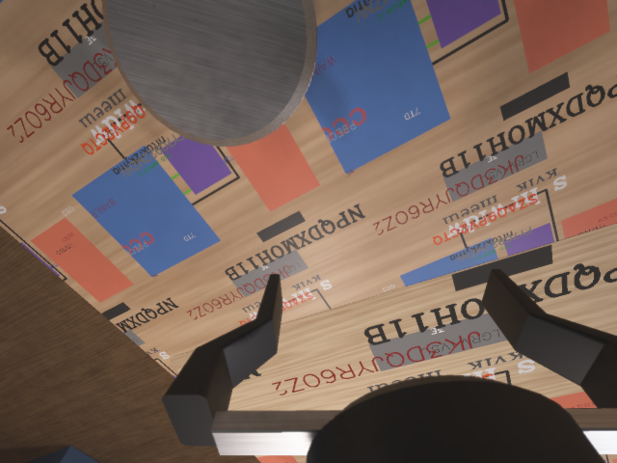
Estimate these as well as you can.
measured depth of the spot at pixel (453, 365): 0.251 m
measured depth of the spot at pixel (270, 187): 0.183 m
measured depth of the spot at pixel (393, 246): 0.200 m
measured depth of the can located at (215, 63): 0.122 m
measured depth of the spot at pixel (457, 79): 0.154 m
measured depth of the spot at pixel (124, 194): 0.188 m
